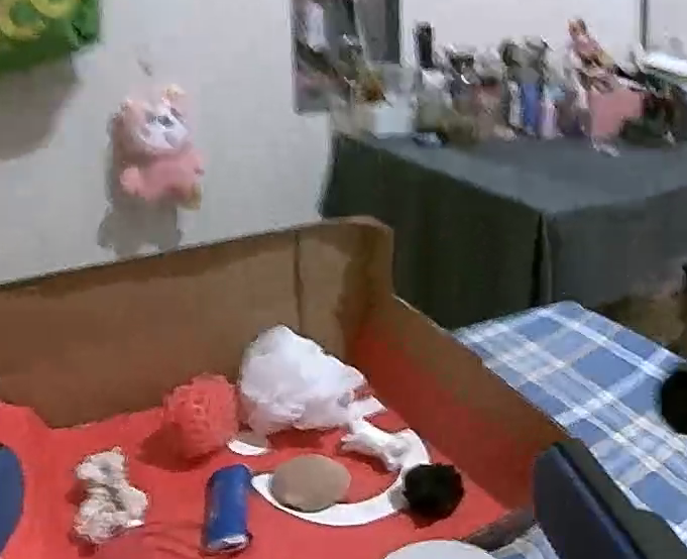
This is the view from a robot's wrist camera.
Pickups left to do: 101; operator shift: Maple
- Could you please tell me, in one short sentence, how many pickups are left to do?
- There are 101 pickups left to do.
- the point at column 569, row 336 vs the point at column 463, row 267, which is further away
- the point at column 463, row 267
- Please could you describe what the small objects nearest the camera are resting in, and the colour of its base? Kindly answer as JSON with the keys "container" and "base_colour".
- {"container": "an open cardboard box or tray", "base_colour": "red"}
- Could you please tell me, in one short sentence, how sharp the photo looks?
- The photo looks rather soft and blurry, especially in the background.
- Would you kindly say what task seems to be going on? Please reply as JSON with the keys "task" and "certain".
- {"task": "possibly picking up or sorting small assorted objects", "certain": false}
